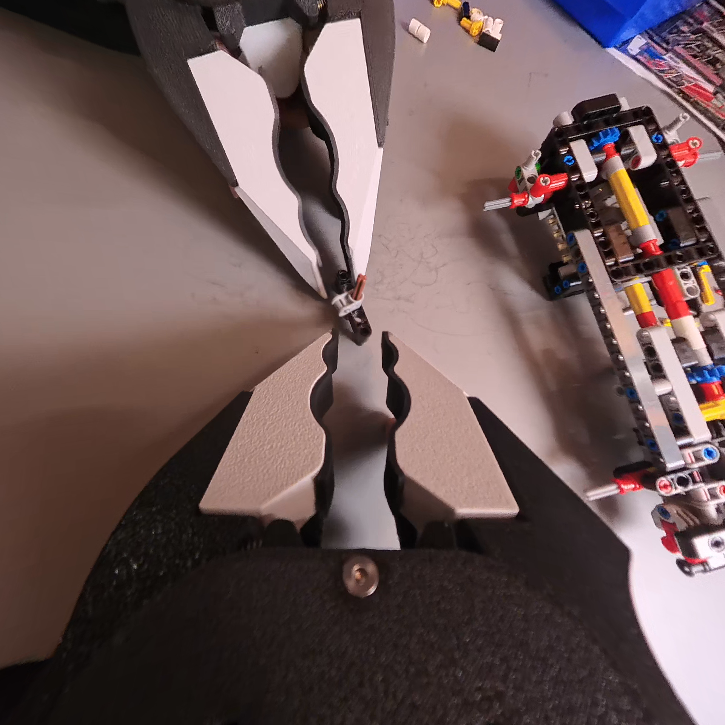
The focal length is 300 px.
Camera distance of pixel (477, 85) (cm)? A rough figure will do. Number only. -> 24
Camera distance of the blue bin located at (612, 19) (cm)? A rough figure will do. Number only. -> 26
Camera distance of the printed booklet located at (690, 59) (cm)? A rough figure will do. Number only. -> 30
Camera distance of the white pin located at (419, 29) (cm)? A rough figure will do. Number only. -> 24
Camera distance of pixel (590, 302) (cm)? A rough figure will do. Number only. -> 15
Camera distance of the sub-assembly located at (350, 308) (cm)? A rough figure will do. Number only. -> 15
